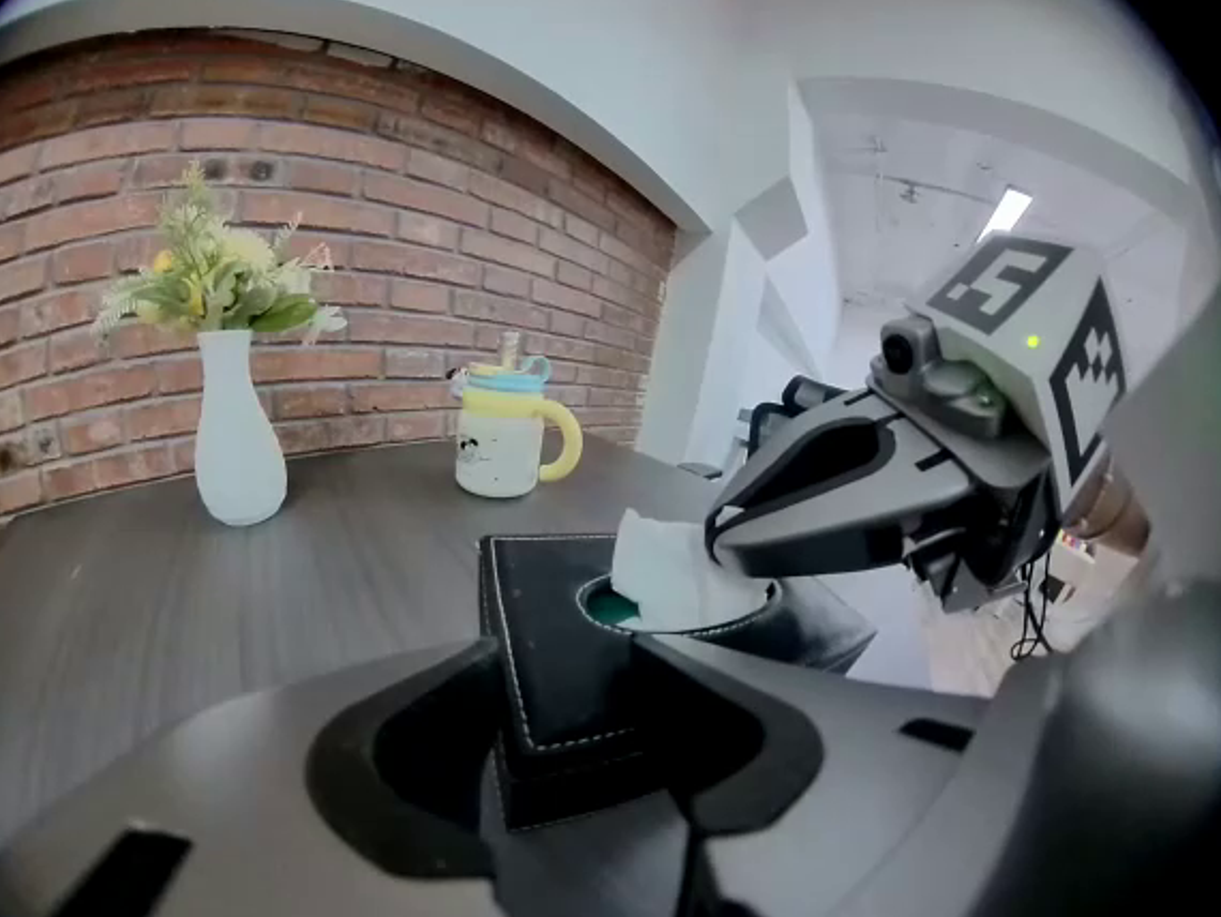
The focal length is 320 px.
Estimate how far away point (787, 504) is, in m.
0.11
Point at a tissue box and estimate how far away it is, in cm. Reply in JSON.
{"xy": [568, 755], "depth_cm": 8.0}
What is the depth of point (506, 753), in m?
0.08
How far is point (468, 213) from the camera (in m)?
0.48
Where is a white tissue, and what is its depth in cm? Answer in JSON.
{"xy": [667, 575], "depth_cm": 14.9}
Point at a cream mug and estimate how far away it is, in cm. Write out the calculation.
Position in the image: (506, 412)
Edge pixels: (519, 371), (519, 495)
Size in pixels = 495 − 371 = 124 px
Physical size ≈ 16.4 cm
Depth = focal length × physical size ÷ size in pixels = 320 × 16.4 ÷ 124 = 42.3 cm
